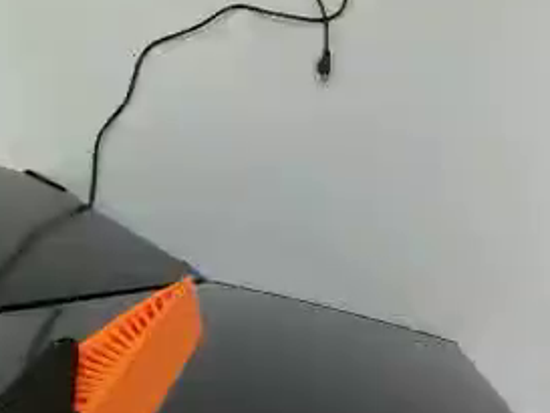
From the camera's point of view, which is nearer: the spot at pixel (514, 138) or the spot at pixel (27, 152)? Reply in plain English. Between the spot at pixel (514, 138) and the spot at pixel (27, 152), the lens is nearest to the spot at pixel (514, 138).
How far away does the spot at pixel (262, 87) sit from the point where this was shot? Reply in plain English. The camera's distance to the spot at pixel (262, 87) comes out to 101.6 cm.
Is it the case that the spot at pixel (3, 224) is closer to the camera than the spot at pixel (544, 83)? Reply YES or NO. YES
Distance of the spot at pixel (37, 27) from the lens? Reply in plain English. From where the picture was taken, the spot at pixel (37, 27) is about 113.1 cm away.
